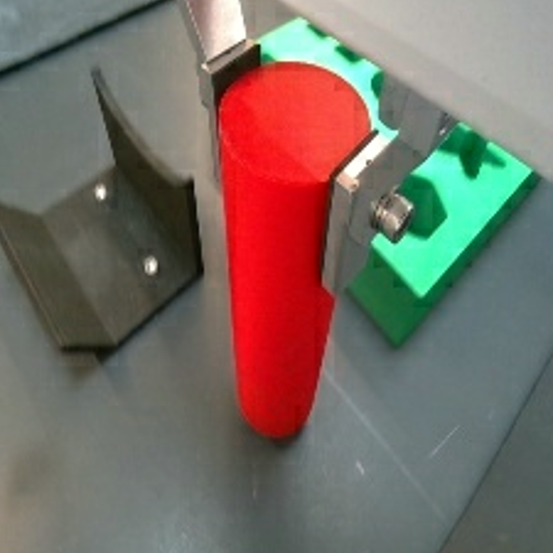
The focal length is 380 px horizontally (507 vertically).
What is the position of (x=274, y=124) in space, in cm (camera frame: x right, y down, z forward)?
(-0.1, -3.7, 12.5)

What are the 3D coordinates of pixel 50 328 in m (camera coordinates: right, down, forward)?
(-0.139, 0.024, 0.230)

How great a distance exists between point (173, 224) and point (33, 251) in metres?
0.099

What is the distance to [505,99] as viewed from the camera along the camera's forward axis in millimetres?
64

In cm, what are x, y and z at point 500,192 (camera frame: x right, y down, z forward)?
(16.5, -4.6, 28.5)

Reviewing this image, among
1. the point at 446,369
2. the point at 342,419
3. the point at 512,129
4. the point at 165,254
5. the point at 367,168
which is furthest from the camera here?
the point at 165,254

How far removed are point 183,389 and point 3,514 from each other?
114 millimetres

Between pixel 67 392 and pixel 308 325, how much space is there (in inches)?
7.14

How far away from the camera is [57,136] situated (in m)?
0.360

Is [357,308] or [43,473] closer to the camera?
[43,473]

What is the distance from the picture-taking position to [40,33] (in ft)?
1.344

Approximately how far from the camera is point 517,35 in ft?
0.196

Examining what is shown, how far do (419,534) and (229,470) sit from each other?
0.382ft

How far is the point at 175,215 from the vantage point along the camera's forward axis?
27.0 centimetres

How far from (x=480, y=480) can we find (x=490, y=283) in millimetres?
124

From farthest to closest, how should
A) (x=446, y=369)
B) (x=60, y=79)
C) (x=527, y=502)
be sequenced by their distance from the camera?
(x=60, y=79) > (x=446, y=369) > (x=527, y=502)

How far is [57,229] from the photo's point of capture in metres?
0.301

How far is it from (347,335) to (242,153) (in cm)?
18.6

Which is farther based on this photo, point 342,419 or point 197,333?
point 197,333

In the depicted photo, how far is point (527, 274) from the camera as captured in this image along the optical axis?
12.51 inches

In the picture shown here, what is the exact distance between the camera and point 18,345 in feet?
0.862

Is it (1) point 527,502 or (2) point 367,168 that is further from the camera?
(1) point 527,502

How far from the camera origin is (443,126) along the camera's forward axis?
0.095 metres
